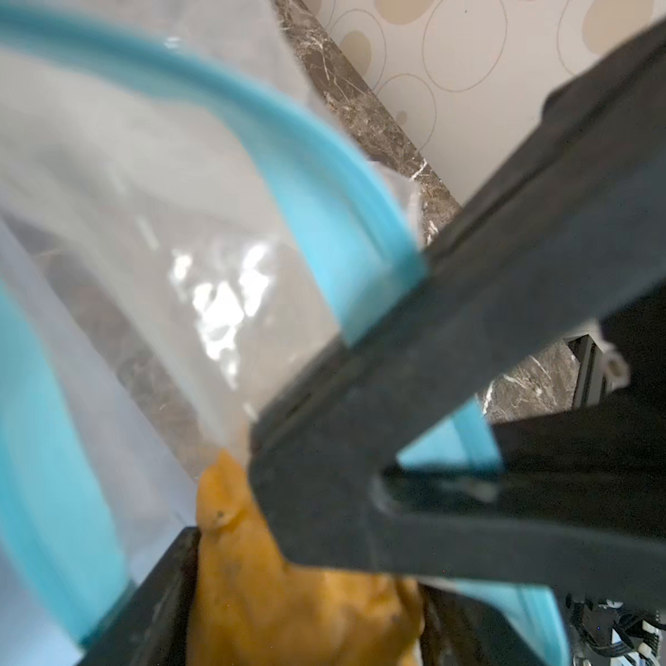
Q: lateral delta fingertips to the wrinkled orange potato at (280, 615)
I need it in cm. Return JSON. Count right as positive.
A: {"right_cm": -0.5}
